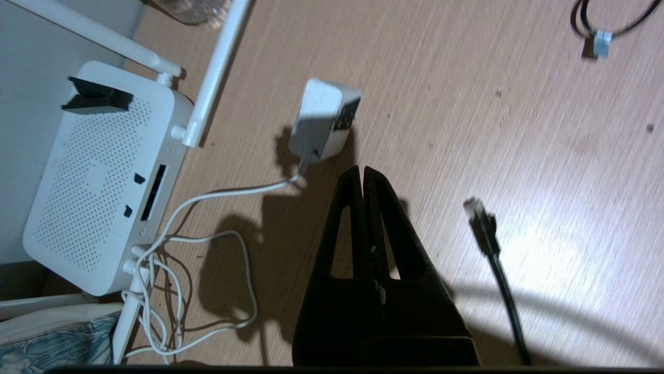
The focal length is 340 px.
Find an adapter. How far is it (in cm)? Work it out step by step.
Position in the image: (326, 123)
Edge pixels: (311, 163), (335, 83)
Size in the image = sqrt((335 - 311)^2 + (163 - 83)^2) = 84 px
Actual size ≈ 6.0 cm
Distance from the camera = focal length * actual size / size in the image = 340 * 6.0 / 84 = 24.3 cm
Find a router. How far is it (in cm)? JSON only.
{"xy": [104, 176], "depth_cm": 33.2}
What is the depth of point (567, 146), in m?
0.25
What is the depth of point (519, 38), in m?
0.27
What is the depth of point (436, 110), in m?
0.28
